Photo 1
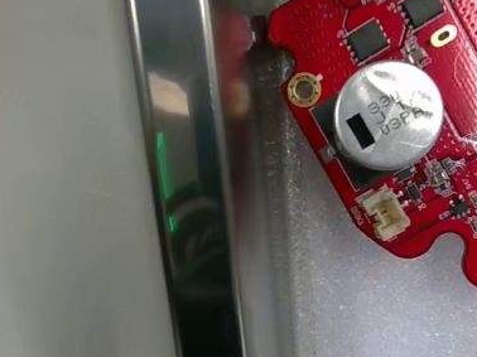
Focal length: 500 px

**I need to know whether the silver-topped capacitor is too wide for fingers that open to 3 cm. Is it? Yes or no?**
no

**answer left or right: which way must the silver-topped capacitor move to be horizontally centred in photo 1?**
left

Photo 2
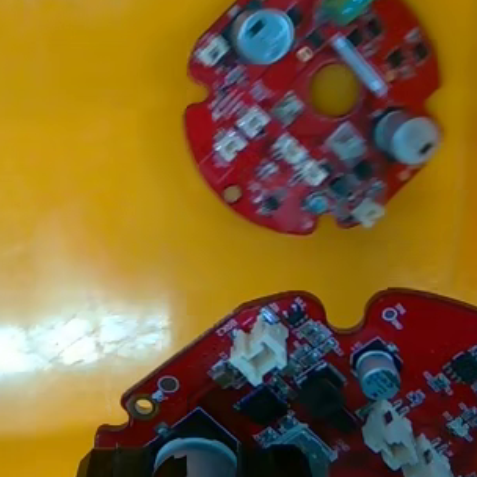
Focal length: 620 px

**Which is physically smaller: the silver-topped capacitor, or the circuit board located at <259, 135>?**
the silver-topped capacitor

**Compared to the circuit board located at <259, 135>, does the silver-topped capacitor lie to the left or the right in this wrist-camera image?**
right

